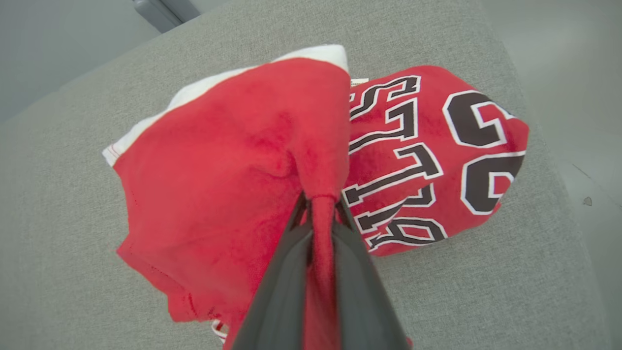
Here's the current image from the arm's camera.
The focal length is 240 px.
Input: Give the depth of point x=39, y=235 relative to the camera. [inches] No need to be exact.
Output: 11 inches.
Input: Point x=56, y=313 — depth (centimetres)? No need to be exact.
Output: 25 centimetres.
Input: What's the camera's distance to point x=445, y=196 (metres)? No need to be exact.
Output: 0.12 metres.
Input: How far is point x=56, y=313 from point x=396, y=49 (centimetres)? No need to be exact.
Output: 43 centimetres.
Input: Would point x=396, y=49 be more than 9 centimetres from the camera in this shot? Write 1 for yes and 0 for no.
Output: 1
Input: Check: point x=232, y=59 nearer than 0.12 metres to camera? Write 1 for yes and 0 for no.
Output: 0
